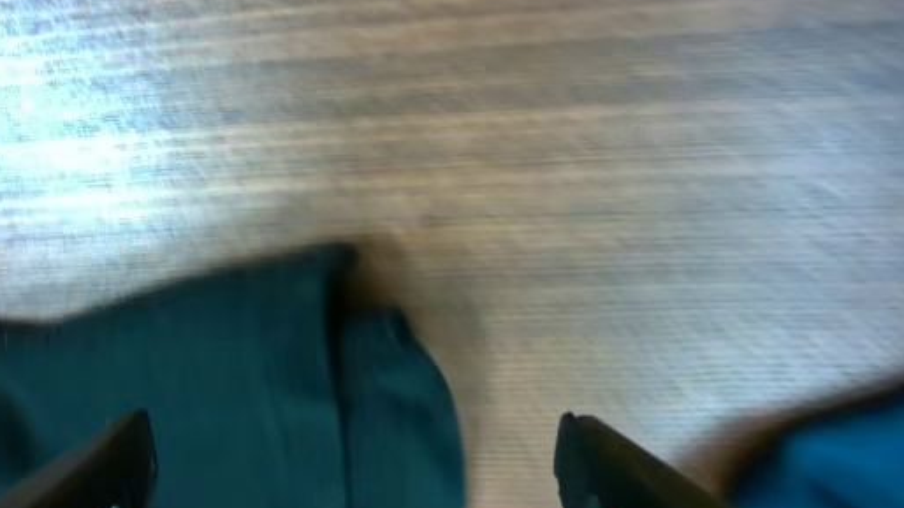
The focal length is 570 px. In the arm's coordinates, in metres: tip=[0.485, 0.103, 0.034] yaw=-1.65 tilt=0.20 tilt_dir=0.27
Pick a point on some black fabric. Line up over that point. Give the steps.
Black fabric: at (292, 392)
Where the gripper would land: (379, 339)
Gap right in the image ≈ -0.021 m
Gap up in the image ≈ -0.015 m
Image right, in the arm's axes = (cos(yaw), sin(yaw)) = (cos(-1.65), sin(-1.65)) = (-0.079, -0.997)
Image up, in the arm's axes = (-sin(yaw), cos(yaw)) = (0.997, -0.079)
Move = gap right * image right + gap up * image up = -0.021 * (-0.079, -0.997) + (-0.015) * (0.997, -0.079) = (-0.013, 0.022) m
Goal = tip + move = (0.485, 0.103) + (-0.013, 0.022) = (0.472, 0.125) m
Distance to move = sqrt((-0.013)^2 + 0.022^2) = 0.026 m
Lined up before moving (within 0.02 m)? 0.026 >= 0.02, so no
